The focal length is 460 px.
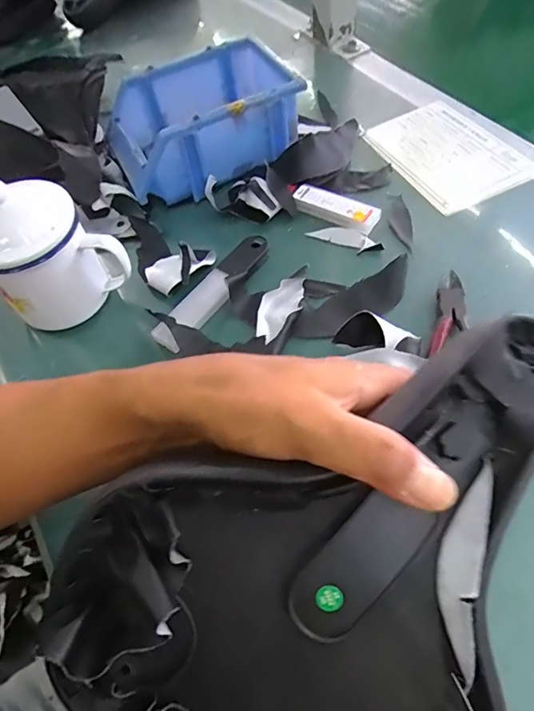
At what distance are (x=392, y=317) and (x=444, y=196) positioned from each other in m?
0.153

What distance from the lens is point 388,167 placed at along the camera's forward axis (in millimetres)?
455

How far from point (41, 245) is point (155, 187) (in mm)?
149

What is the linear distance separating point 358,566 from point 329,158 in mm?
385

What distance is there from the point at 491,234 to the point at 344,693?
0.353 m

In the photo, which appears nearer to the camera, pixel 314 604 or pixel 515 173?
pixel 314 604

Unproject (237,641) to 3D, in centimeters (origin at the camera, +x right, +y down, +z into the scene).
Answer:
(-1.3, 12.2, 19.7)

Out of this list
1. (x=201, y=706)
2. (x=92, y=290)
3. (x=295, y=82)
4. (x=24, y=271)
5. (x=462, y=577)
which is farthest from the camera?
(x=295, y=82)

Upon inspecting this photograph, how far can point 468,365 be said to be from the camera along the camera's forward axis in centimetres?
18.7

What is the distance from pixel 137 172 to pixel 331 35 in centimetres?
35.7

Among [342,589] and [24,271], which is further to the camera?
[24,271]

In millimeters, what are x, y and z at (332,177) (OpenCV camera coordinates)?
(64, -176, 457)

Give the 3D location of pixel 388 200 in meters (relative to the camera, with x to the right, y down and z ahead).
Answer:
(0.113, -0.145, 0.433)

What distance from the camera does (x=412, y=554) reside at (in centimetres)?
18.2

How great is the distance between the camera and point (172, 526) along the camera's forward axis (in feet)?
0.536

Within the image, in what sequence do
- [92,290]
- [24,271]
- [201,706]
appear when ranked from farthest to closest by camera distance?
[92,290], [24,271], [201,706]

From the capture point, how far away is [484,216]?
409mm

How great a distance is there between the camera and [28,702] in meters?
0.378

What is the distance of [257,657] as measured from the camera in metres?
0.197

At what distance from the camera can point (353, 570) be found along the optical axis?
18.2 cm

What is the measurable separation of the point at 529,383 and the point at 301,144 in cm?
35.0

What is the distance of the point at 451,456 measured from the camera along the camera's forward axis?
19.0 centimetres
